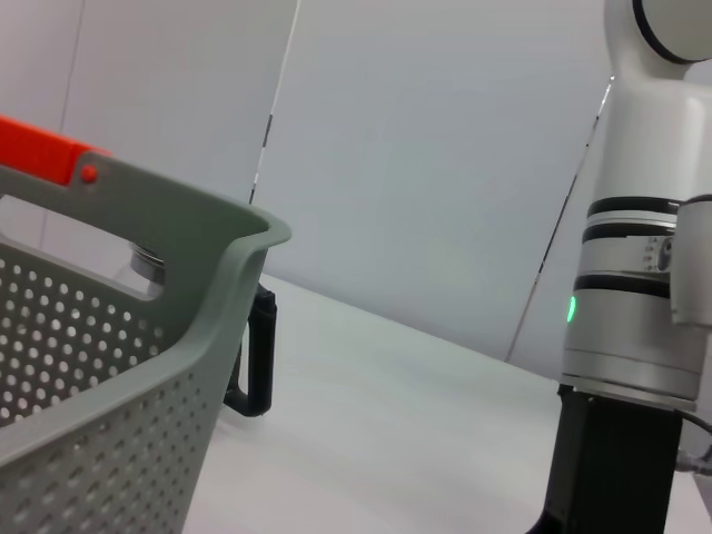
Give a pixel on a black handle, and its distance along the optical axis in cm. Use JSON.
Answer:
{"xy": [254, 356], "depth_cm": 47.5}

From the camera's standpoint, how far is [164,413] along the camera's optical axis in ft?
0.782

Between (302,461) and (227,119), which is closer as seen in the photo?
(302,461)

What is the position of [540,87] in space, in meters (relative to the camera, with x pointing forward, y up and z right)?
(0.793, 0.214, 0.222)

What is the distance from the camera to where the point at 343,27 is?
823 millimetres

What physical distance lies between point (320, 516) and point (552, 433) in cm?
31.8

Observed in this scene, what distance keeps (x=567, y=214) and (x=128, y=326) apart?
23.87 inches

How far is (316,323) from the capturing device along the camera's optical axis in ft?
2.536

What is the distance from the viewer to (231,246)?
24.2cm

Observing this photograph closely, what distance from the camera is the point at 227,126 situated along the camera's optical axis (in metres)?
0.791

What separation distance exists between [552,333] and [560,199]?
6.54 inches

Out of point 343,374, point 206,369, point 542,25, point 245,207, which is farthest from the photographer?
point 542,25

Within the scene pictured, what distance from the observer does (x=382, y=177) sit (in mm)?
852

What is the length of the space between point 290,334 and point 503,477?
0.269m

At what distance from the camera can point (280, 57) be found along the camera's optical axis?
2.777ft

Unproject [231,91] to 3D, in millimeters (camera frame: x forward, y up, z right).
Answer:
(774, 205, -133)

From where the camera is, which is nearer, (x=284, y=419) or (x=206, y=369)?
(x=206, y=369)

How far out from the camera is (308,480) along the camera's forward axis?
0.464 meters
